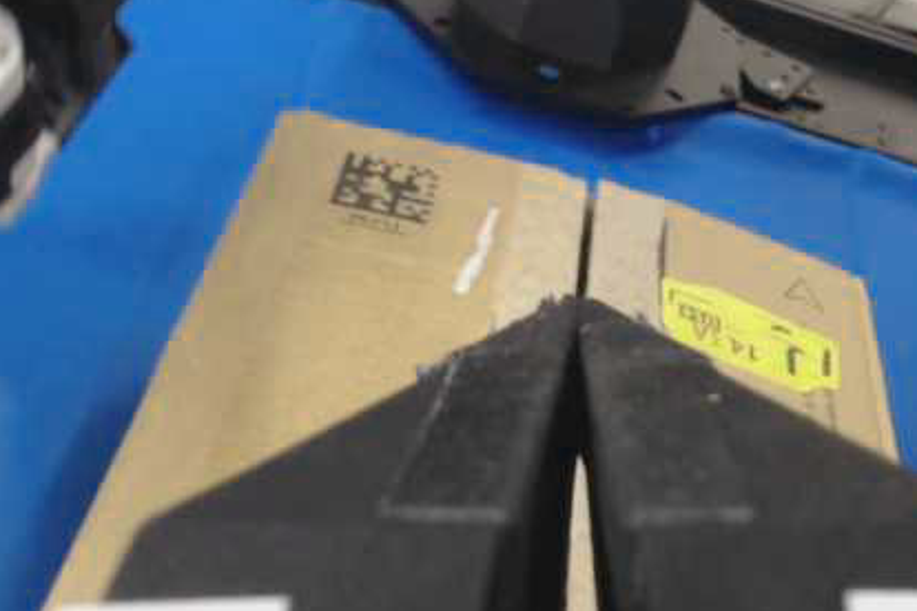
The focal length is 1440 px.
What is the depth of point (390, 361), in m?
0.39
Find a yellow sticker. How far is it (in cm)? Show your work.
Location: (723, 326)
Edges: (662, 300), (840, 379)
Span in pixels = √((840 - 662)² + (379 - 300)²) = 195 px
Actual span ≈ 6.1 cm
Distance = focal length · actual span / span in pixels = 1440 · 6.1 / 195 = 45.0 cm
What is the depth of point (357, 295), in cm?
40.5
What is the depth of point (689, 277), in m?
0.46
